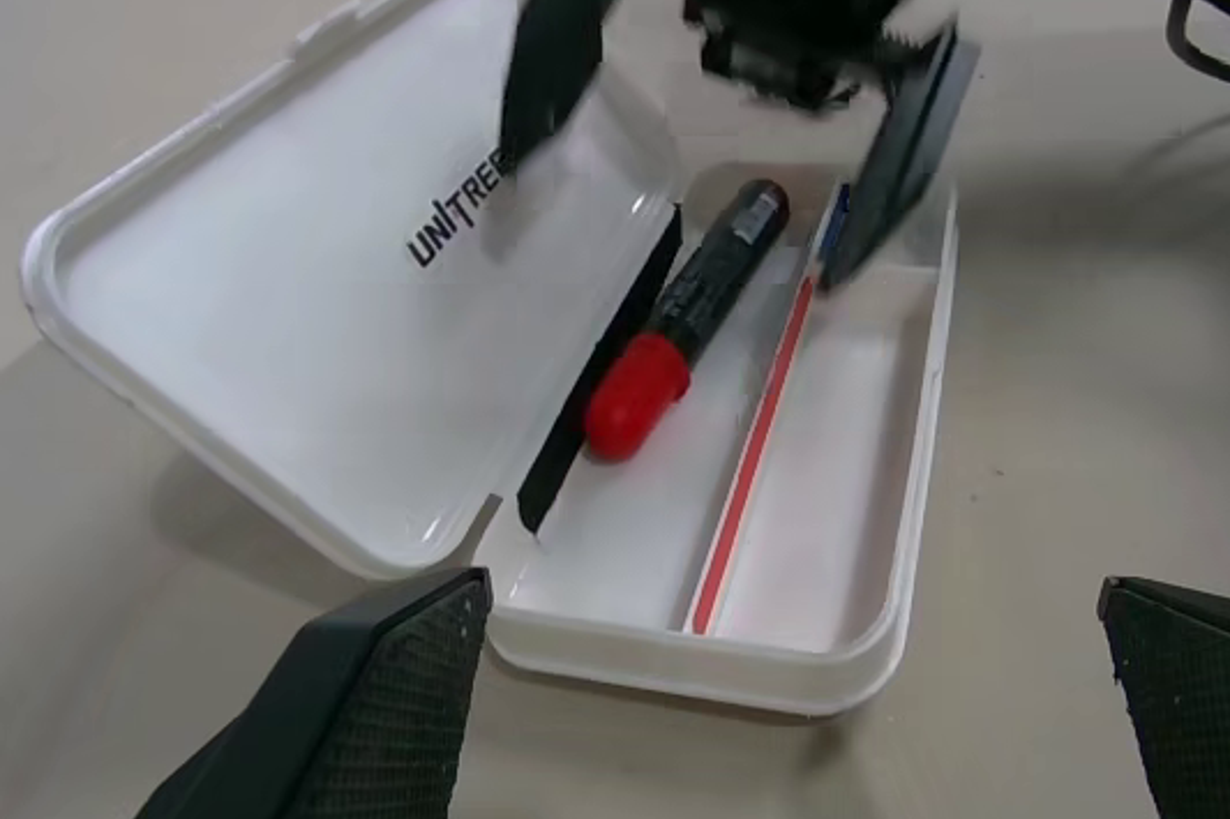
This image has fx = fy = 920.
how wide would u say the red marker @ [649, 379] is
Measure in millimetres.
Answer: ~17 millimeters.
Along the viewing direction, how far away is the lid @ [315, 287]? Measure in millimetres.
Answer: ~186 millimeters.
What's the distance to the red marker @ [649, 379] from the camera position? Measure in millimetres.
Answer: ~230 millimeters.
